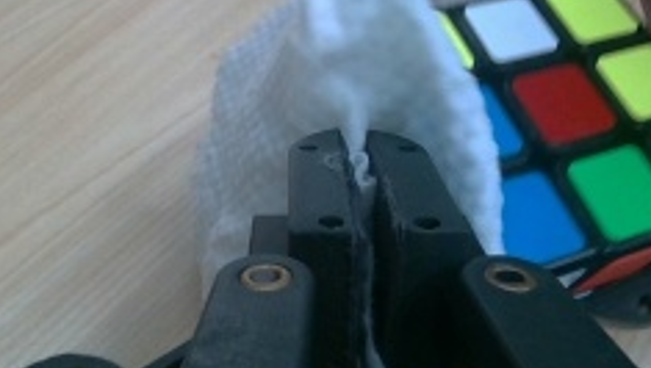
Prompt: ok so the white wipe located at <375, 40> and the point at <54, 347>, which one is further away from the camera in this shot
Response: the point at <54, 347>

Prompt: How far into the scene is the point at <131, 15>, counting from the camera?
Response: approximately 235 millimetres

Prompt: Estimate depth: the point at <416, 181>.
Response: approximately 86 millimetres

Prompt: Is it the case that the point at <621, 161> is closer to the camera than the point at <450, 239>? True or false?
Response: false

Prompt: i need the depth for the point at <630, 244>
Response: approximately 97 millimetres

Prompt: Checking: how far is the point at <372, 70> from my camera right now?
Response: approximately 98 millimetres

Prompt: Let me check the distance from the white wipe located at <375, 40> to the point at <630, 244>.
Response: approximately 52 millimetres

